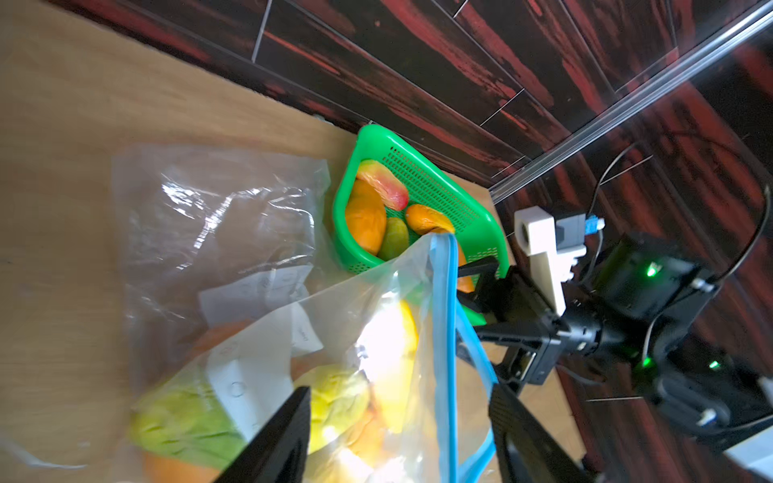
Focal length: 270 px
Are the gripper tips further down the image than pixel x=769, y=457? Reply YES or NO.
NO.

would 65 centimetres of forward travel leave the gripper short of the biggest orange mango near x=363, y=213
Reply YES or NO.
NO.

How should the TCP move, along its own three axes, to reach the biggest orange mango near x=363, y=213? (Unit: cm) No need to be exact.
left by 5, down by 5, forward by 31

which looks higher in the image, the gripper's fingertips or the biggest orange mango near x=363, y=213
The biggest orange mango near x=363, y=213.

